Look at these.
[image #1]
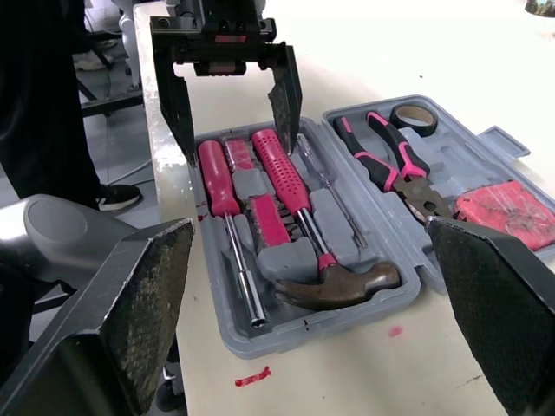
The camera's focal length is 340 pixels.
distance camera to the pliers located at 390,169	10 inches
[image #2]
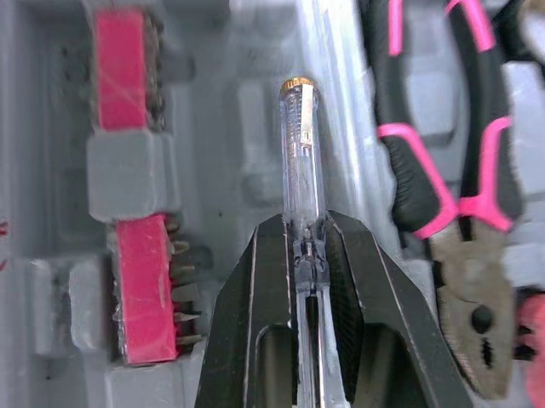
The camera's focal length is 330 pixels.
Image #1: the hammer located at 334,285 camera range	8 inches
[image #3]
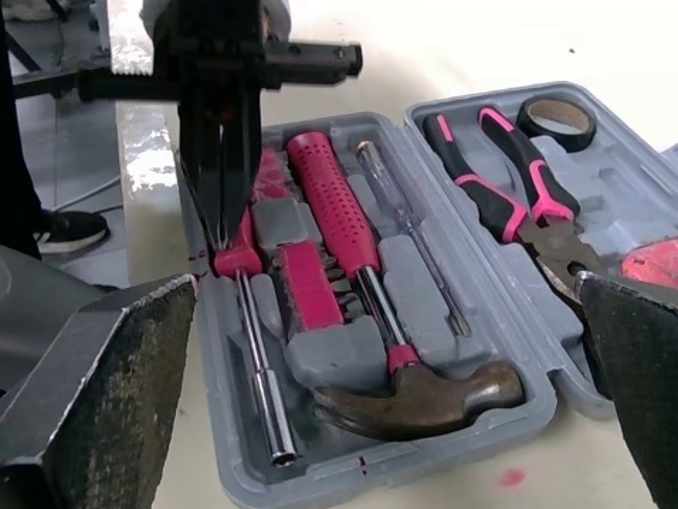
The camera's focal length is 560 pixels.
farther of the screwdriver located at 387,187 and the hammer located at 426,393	the screwdriver
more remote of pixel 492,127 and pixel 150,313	pixel 492,127
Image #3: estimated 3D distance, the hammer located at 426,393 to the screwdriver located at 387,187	5 inches
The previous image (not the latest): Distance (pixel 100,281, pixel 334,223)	3 inches
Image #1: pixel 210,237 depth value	9 inches
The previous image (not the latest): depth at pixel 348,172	5 inches
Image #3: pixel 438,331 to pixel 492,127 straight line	6 inches
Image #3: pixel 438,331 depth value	9 inches
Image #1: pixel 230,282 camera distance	8 inches
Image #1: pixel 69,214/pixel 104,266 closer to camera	pixel 104,266
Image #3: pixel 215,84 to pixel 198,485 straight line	6 inches
